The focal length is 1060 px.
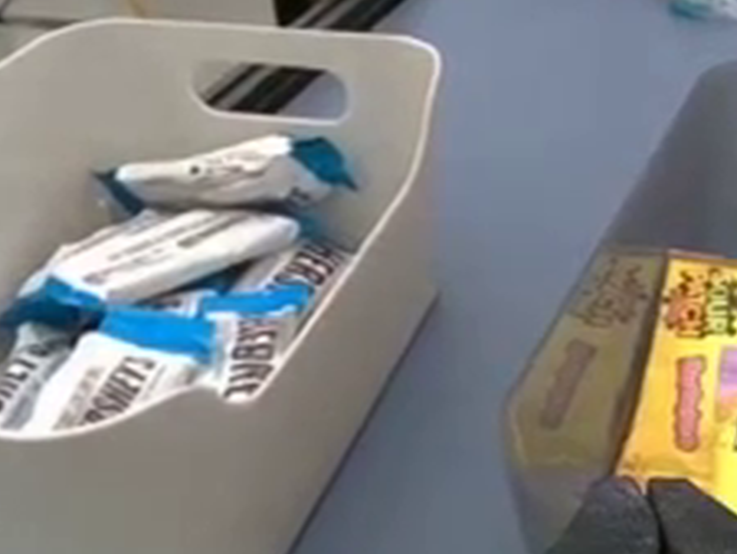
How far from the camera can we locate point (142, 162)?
1.300 feet

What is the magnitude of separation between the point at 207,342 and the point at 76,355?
0.110ft

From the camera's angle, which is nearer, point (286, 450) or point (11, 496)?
point (11, 496)

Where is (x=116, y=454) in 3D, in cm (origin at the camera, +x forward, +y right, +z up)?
(20.9, -4.7, -3.4)

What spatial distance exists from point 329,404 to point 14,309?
114 millimetres

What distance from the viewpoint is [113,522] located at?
220mm

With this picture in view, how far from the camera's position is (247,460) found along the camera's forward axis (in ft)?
0.786

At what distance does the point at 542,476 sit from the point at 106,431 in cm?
8.2

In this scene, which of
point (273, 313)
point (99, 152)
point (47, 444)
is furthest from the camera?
point (99, 152)

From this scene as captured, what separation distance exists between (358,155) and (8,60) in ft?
0.363

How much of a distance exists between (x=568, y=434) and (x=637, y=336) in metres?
0.044

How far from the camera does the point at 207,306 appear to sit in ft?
1.062

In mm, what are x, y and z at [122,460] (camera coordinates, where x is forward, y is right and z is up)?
(211, -46, -35)

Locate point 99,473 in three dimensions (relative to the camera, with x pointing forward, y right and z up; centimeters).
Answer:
(21.1, -5.0, -3.8)

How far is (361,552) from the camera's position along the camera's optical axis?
273 mm

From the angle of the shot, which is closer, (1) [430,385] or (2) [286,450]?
(2) [286,450]

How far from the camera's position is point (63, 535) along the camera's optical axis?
0.222 meters

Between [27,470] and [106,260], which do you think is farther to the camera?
[106,260]

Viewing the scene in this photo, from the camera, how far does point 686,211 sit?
0.284 meters

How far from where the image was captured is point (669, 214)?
27.5 centimetres

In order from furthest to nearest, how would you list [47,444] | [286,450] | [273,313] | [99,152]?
[99,152]
[273,313]
[286,450]
[47,444]

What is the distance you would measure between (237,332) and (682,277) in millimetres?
126

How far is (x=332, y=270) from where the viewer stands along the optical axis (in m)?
0.356
